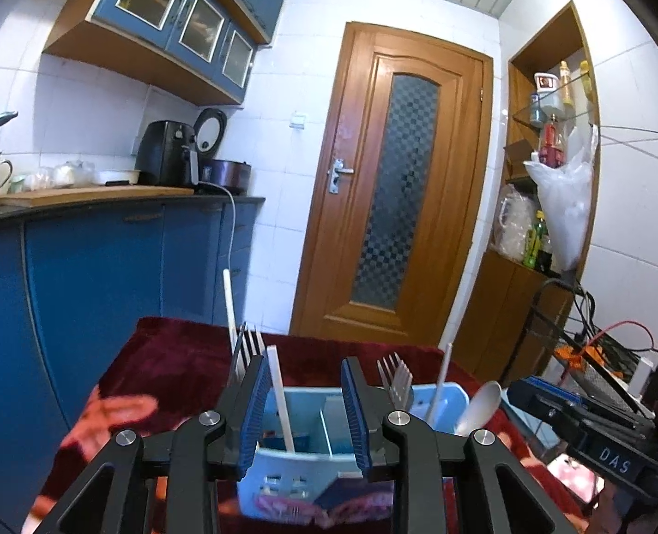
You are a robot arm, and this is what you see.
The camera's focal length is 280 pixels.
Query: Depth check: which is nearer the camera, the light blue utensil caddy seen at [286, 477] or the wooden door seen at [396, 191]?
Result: That would be the light blue utensil caddy.
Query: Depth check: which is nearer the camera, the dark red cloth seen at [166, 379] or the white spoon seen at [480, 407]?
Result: That would be the white spoon.
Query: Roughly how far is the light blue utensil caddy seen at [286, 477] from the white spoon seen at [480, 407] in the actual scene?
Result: Looks like 17.8 cm.
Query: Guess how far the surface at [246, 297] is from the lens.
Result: 162.2 cm.
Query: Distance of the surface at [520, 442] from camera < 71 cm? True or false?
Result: True
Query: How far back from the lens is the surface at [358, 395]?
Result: 8.9 cm, roughly.
